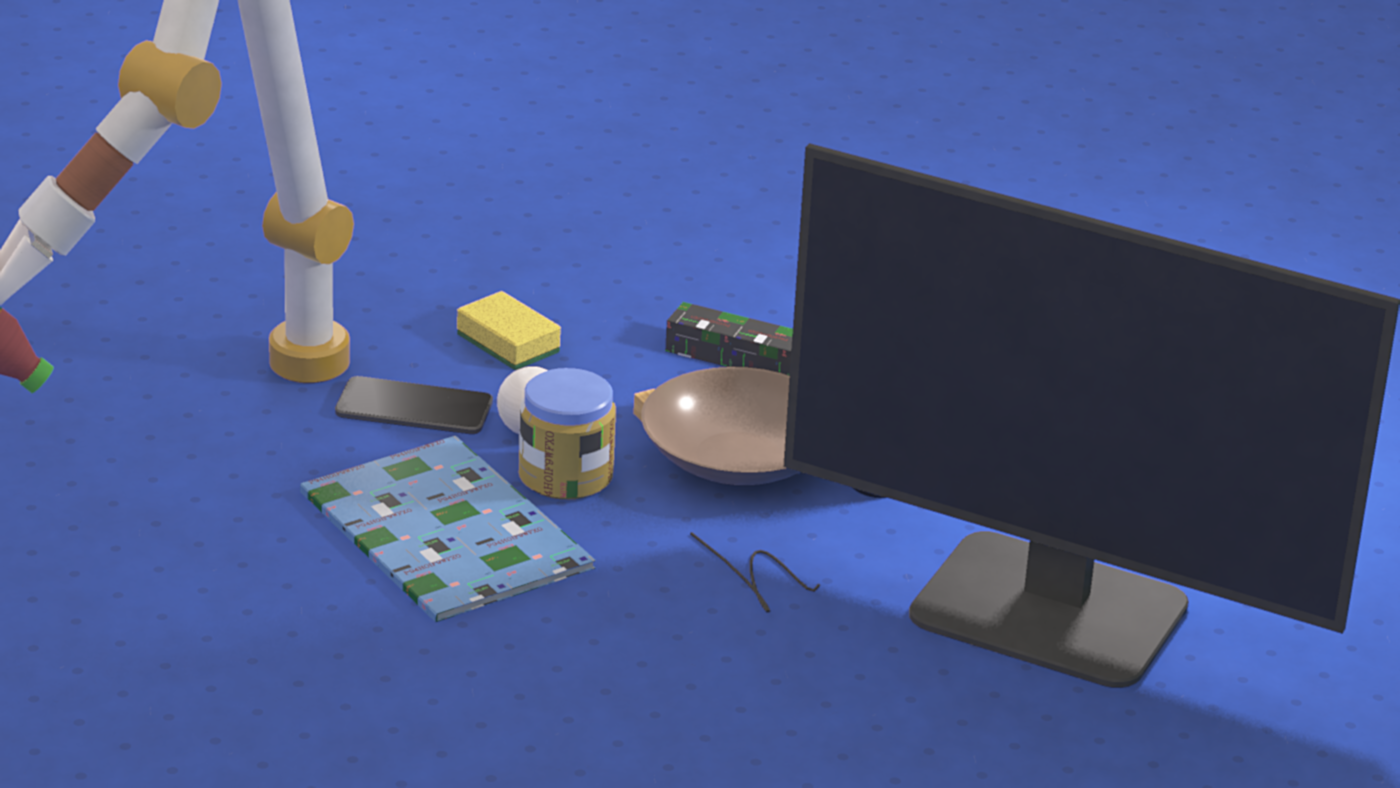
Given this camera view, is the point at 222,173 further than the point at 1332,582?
Yes

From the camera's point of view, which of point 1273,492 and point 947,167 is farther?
point 947,167

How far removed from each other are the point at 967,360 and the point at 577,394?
39.7 cm

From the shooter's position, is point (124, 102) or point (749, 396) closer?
point (124, 102)

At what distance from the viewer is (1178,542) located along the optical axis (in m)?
3.205

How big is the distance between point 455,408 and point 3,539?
46.5 centimetres

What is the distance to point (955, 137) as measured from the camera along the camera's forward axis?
4.102 m

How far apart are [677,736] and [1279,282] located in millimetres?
635

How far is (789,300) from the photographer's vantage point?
12.371 feet

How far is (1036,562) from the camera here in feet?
10.814

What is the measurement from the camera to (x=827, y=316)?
3263 millimetres

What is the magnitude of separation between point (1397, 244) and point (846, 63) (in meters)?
0.695

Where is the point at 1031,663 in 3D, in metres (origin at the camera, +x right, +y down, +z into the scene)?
(0.292, 0.238, 3.237)

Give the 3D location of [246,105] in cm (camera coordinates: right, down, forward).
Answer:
(-50.5, -32.1, 408.9)

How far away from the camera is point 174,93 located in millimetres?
3109

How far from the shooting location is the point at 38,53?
4.176 meters

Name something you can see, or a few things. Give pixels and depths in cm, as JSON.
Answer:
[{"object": "monitor", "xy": [1082, 412], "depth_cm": 318.8}, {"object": "jar", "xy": [567, 434], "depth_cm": 338.6}]

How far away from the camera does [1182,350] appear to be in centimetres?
311.4
